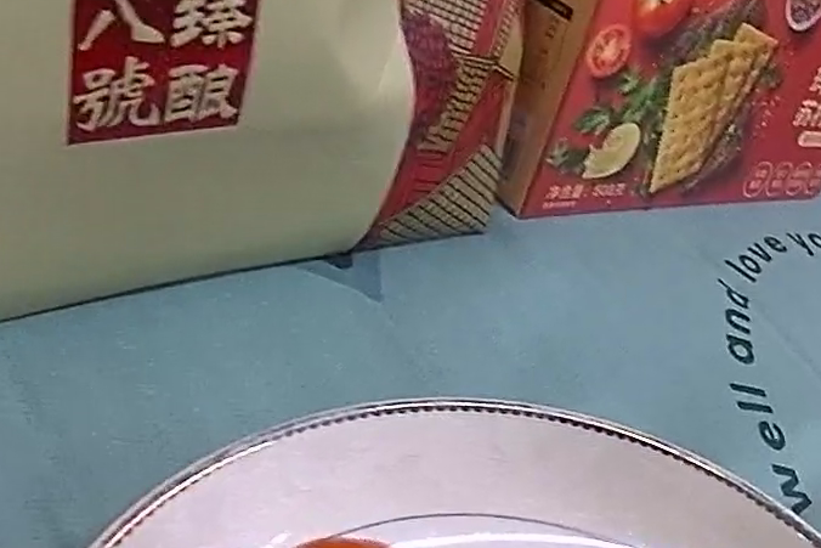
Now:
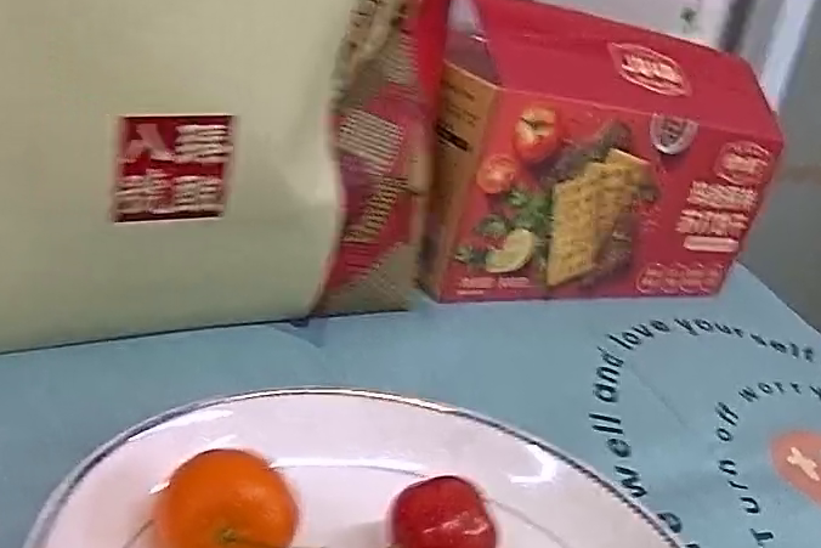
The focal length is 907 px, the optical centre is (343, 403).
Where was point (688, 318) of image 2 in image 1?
[800, 232]
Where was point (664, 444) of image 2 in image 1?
[817, 421]
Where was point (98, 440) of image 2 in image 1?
[67, 493]
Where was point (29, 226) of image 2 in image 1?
out of view
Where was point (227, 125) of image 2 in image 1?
out of view
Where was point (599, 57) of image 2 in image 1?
out of view
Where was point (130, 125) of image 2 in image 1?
out of view
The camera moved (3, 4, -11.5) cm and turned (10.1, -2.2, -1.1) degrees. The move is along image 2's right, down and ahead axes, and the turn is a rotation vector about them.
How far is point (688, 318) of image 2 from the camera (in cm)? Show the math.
Match in image 1: (800, 232)
Lens distortion: too large to triangulate
Depth: about 49.1 cm
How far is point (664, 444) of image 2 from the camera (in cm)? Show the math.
Match in image 1: (817, 421)
Lens distortion: too large to triangulate
Depth: about 37.9 cm
